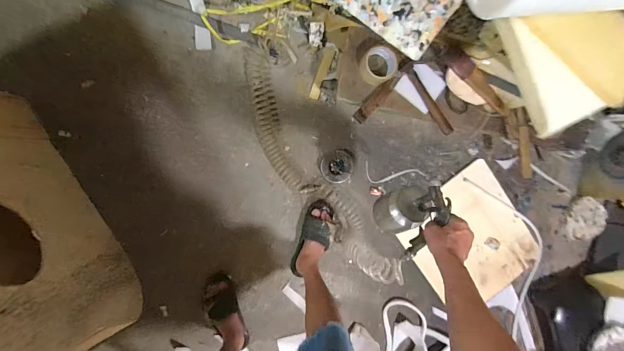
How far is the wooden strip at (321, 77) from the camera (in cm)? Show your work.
Edges: (329, 47), (314, 100)
Physical size ≈ 18.7 cm
Size in pixels = √((329 − 314)² + (100 − 47)²) = 55 px
Focal length ≈ 320 px
Depth = focal length × physical size / size in pixels = 320 × 18.7 / 55 = 108.8 cm
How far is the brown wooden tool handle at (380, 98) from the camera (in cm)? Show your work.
Edges: (354, 120), (401, 73)
Physical size ≈ 19.0 cm
Size in pixels = √((401 − 354)² + (120 − 73)²) = 66 px
Depth = focal length × physical size / size in pixels = 320 × 19.0 / 66 = 92.1 cm
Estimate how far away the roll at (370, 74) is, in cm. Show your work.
Edges: (378, 44), (378, 84)
Physical size ≈ 11.0 cm
Size in pixels = 84 − 44 = 40 px
Depth = focal length × physical size / size in pixels = 320 × 11.0 / 40 = 88.0 cm
